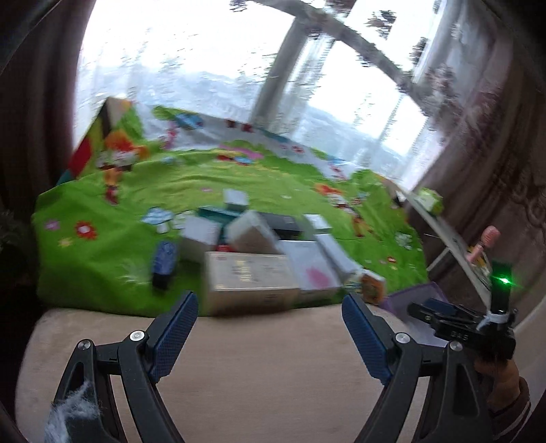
the point at column 144, row 172 camera distance ... 0.329 m
camera depth of the point at column 362, row 220 ... 0.564 m
the point at column 425, row 127 range from camera ... 0.719 m
range to the point at column 301, row 107 ... 0.672 m
